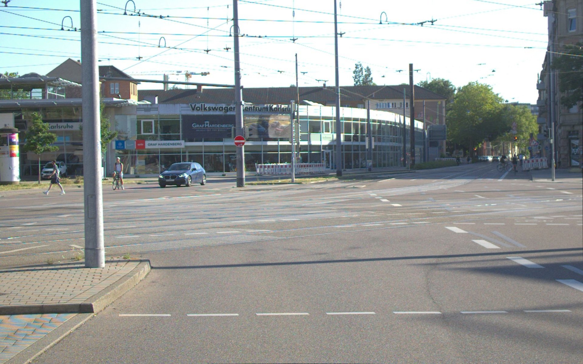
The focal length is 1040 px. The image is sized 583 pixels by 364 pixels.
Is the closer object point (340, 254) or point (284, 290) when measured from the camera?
point (284, 290)

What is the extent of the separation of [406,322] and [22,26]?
21516 mm

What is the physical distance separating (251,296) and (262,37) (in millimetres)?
21016

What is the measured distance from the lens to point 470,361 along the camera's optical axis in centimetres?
824

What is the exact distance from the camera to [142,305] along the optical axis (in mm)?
11158

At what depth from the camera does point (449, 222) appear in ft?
78.5

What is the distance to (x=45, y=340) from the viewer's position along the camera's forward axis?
8808mm

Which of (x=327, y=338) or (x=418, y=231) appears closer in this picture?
(x=327, y=338)

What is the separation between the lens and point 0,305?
10.3 meters

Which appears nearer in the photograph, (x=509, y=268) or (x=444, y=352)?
(x=444, y=352)

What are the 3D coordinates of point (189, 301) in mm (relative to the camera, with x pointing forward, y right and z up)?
(11491, -1110, -1350)

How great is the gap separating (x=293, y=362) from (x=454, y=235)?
42.4ft

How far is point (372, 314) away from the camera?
35.0 feet

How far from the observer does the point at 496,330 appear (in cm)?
981

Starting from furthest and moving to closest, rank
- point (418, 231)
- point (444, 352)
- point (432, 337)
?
point (418, 231), point (432, 337), point (444, 352)

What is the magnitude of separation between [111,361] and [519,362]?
318cm

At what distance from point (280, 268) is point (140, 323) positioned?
17.2 feet

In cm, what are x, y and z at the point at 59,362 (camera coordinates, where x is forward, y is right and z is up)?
(794, -175, -139)

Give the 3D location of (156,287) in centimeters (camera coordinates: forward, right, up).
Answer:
(1263, -161, -132)

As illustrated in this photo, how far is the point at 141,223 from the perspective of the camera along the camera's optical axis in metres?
25.3

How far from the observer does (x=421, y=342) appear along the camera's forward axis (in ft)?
29.7

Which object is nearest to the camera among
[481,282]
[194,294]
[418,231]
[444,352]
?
[444,352]

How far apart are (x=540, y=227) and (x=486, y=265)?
7.46m
